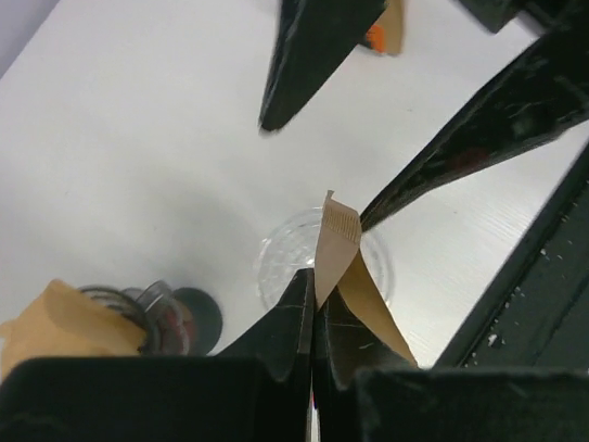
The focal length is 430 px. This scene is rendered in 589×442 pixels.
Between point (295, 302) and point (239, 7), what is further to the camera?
point (239, 7)

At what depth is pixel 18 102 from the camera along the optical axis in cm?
60.8

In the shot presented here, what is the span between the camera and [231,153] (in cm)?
55.9

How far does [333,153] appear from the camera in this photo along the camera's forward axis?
54.2 centimetres

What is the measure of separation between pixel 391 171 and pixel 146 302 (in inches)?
13.02

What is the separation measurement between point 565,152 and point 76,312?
552 mm

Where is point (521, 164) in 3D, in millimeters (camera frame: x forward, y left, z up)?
(511, -280, 70)

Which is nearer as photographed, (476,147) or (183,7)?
(476,147)

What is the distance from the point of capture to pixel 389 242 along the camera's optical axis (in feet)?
1.704

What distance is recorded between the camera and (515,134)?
0.325ft

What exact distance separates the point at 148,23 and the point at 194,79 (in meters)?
0.111

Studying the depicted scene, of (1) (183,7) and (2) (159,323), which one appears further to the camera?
(1) (183,7)

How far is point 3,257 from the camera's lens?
1.906 ft

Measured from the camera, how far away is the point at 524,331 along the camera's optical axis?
0.483 m

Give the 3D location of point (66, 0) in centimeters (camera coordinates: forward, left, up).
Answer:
(62.0, 32.5, 31.5)

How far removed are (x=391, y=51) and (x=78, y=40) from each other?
17.11 inches

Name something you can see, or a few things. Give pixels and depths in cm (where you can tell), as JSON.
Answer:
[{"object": "brown paper coffee filter", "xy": [338, 253], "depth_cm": 11.6}, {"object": "clear glass dripper", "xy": [283, 260]}]

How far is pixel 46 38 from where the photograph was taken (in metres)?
0.616
